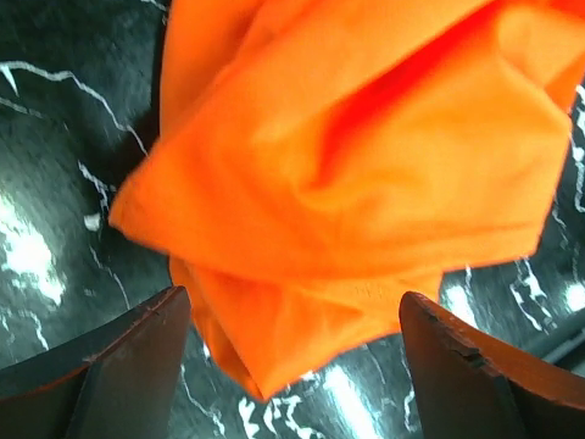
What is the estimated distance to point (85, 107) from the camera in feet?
0.58

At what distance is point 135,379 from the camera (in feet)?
0.33

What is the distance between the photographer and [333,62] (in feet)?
0.52

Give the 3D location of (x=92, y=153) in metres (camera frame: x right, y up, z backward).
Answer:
(-0.076, 0.025, -0.182)

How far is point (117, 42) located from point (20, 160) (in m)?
0.06

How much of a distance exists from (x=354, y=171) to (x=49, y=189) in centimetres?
11.5

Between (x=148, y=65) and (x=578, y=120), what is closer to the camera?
(x=148, y=65)

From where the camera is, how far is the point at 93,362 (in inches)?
3.42

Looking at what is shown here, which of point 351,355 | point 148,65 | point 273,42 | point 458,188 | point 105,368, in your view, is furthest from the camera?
point 351,355

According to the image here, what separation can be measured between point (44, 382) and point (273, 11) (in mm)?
135

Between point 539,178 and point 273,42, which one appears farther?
point 539,178

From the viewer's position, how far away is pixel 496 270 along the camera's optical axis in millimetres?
267

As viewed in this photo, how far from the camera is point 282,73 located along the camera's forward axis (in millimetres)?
155

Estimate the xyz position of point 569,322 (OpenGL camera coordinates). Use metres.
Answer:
(0.182, -0.068, -0.304)

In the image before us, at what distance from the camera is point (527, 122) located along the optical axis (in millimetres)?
199

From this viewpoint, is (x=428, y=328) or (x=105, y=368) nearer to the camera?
(x=105, y=368)

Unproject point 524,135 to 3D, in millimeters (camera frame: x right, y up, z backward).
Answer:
(100, 36, -203)

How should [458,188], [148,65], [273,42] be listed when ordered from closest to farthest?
[273,42]
[148,65]
[458,188]

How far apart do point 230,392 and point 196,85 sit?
0.14m

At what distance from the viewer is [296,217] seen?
6.96 inches

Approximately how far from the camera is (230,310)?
0.17 metres

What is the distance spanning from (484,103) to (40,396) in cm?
17.7
